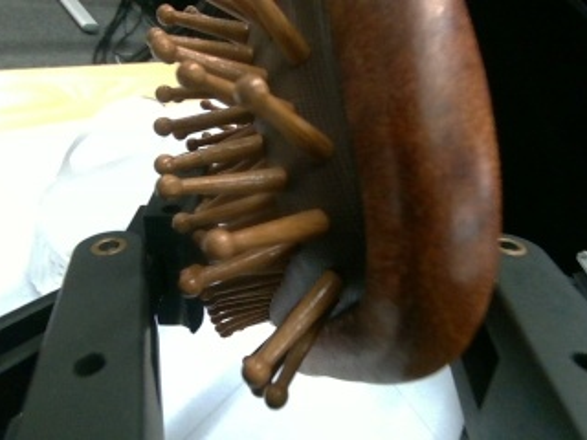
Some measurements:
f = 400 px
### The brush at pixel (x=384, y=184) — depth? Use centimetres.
5.9 cm

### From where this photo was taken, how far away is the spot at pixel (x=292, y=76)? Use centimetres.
8.0 cm

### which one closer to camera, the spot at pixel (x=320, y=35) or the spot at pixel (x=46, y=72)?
The spot at pixel (x=320, y=35)

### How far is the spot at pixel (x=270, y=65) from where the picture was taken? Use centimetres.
8.6 cm

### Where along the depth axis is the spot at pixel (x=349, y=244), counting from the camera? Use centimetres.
7.4 cm

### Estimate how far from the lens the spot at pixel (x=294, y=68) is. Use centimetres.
7.9 cm

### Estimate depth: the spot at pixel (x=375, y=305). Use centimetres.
6.5 cm

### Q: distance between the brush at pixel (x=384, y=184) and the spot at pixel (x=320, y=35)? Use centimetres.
3.1 cm

